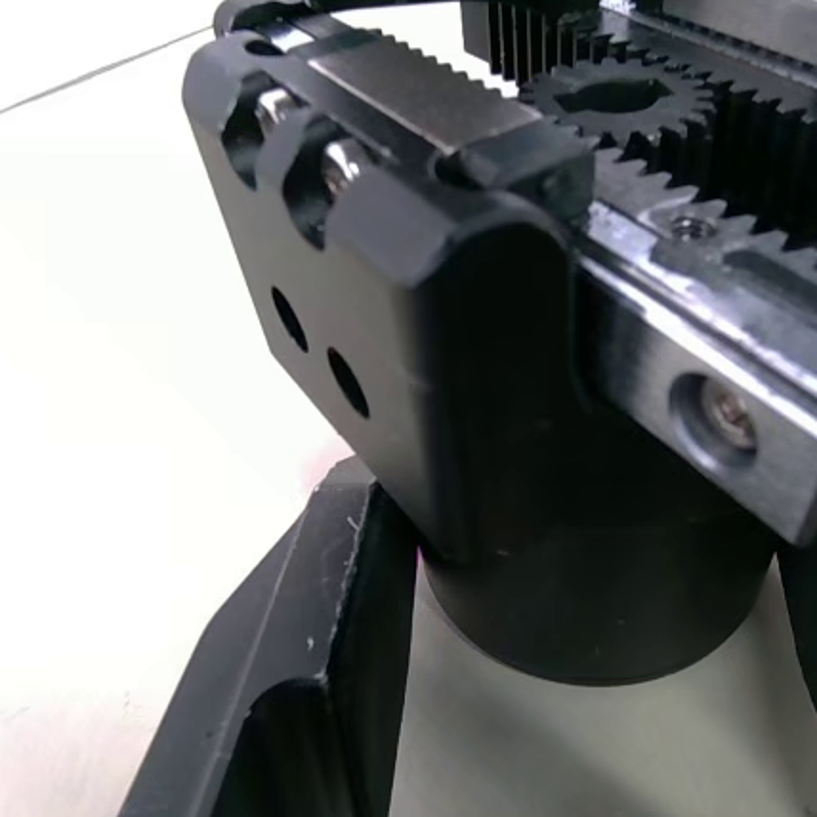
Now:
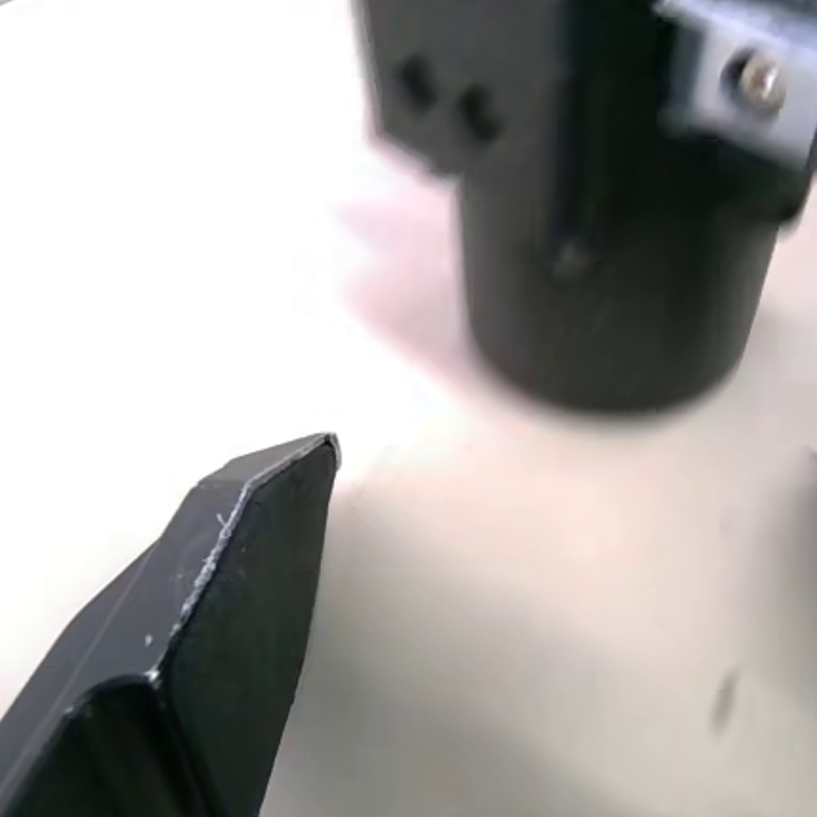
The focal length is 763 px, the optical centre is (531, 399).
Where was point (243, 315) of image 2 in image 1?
[273, 457]
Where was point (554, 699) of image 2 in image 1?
out of view
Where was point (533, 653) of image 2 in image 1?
out of view
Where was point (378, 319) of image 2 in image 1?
hidden
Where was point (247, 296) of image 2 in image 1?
[280, 433]
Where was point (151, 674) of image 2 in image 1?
on the gripper
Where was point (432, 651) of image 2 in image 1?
out of view
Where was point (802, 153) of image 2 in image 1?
moved
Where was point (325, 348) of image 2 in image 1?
hidden
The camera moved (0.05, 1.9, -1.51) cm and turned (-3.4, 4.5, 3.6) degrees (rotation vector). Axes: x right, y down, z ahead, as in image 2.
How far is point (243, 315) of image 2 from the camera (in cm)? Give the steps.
Match in image 1: (273, 457)
Lens distortion: small
With the camera's turn undone = (273, 457) rotated by (3.4, -4.5, -3.6) degrees = (208, 431)
Parallax in y = 431 - 315 = 116 px
Pixels from centre = 431 - 399 = 32 px
Depth = (focal length * move down - pixels from centre * move ahead) / parallax = (763 * 1.9 - 32 * (-1.51)) / 116 = (1449.7 - (-48.32)) / 116 = 1498.02 / 116 = 12.9 cm
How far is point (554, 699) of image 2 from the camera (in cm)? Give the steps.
Match in image 1: out of view, so can't triangulate
Depth by eye ≈ 8.7 cm
